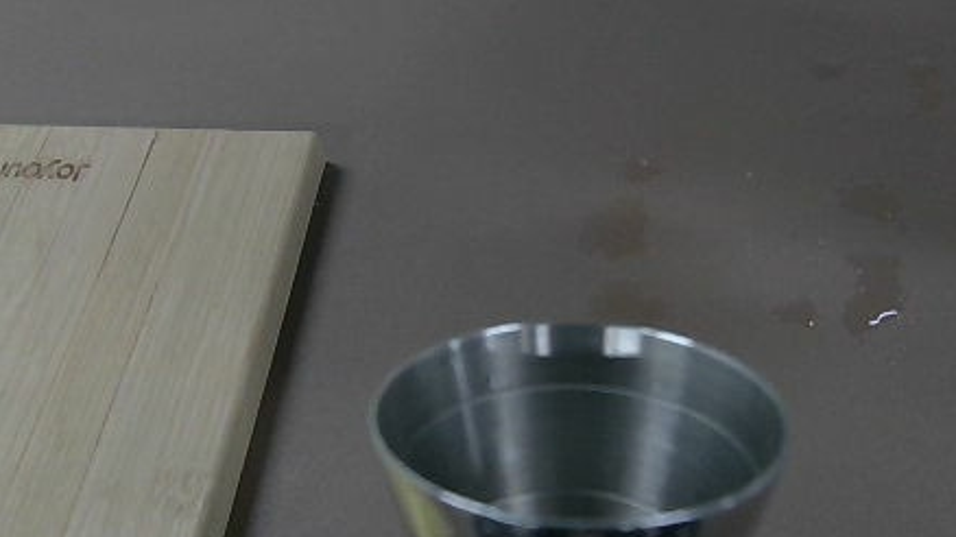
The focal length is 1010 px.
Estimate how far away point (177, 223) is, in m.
0.36
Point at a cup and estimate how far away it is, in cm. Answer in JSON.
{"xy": [581, 470], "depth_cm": 14.4}
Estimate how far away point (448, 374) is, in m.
0.13
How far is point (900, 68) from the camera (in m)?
0.40
